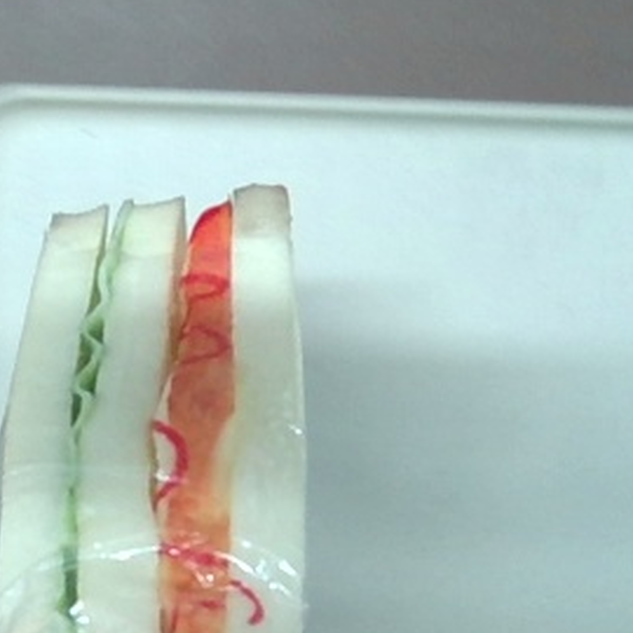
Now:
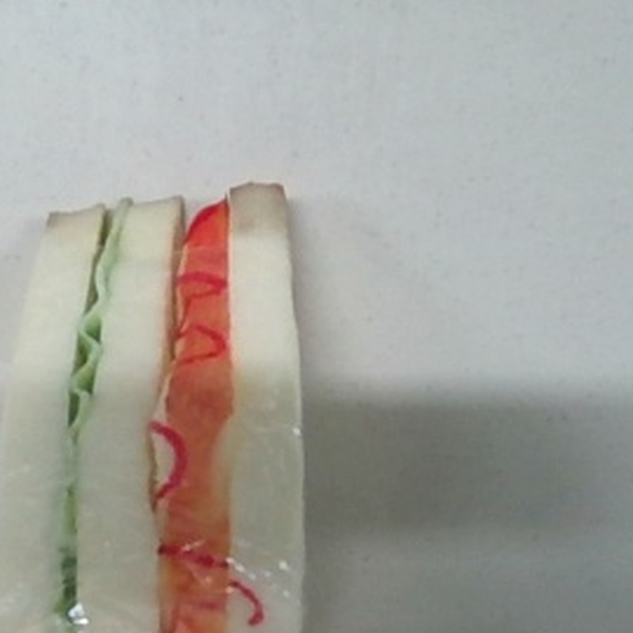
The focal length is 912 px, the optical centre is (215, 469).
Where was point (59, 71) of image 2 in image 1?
[410, 209]
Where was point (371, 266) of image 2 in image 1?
[568, 325]
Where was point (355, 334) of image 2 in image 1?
[554, 361]
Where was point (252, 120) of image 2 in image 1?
[513, 242]
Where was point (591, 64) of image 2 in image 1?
out of view
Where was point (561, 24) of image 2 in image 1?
out of view
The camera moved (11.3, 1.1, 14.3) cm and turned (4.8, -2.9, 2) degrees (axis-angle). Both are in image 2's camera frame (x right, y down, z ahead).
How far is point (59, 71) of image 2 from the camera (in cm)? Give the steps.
Match in image 1: (410, 209)
Lens distortion: small
Corrected for the turn = (410, 209) rotated by (-4.8, 2.9, -2) degrees = (446, 280)
Parallax in x = 446 − 59 = 387 px
Pixels from centre = 446 − 215 = 231 px
Depth = (focal length × move right − pixels from centre × move ahead) / parallax = (912 × 11.3 − 231 × 14.3) / 387 = (10305.6 − 3303.3) / 387 = 7002.3 / 387 = 18.1 cm
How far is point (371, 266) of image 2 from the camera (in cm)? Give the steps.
Match in image 1: (568, 325)
Lens distortion: small
Corrected for the turn = (568, 325) rotated by (-4.8, 2.9, -2) degrees = (614, 387)
Parallax in x = 614 − 371 = 243 px
Pixels from centre = 614 − 215 = 399 px
Depth = (focal length × move right − pixels from centre × move ahead) / parallax = (912 × 11.3 − 399 × 14.3) / 243 = (10305.6 − 5705.7) / 243 = 4599.9 / 243 = 18.9 cm
